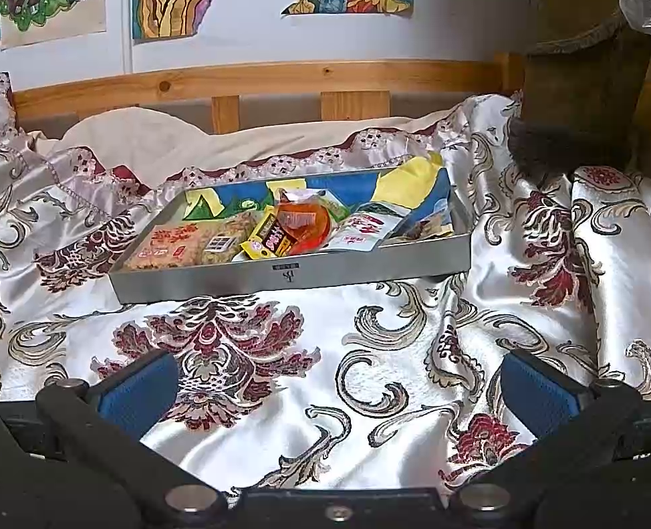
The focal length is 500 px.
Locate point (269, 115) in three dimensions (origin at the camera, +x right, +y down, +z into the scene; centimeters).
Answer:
(-9.7, -25.5, 83.0)

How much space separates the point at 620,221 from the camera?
355 millimetres

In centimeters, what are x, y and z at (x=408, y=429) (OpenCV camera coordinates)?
(4.6, 9.4, 27.0)

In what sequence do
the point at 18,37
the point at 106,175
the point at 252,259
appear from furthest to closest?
1. the point at 18,37
2. the point at 106,175
3. the point at 252,259

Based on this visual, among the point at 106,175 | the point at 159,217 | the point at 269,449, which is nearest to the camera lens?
the point at 269,449

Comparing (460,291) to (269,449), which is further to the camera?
(460,291)

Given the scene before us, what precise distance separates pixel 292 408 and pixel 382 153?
472mm

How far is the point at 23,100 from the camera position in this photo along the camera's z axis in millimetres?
796

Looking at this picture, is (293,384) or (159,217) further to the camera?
(159,217)

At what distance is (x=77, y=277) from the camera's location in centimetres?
51.4

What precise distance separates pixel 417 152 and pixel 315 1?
0.357m

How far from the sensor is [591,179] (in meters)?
0.423

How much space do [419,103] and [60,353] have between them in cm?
69.3

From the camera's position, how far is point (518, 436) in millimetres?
268

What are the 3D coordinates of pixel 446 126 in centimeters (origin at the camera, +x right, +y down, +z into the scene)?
(18.6, -21.3, 73.8)

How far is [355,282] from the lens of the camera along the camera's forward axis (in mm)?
447

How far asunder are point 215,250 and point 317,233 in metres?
0.104

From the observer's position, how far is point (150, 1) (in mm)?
794

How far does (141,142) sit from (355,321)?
21.98 inches

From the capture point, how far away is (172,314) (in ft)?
1.346

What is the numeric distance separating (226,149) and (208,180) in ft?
0.267

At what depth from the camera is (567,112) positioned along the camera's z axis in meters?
0.449

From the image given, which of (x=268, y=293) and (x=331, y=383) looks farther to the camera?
(x=268, y=293)
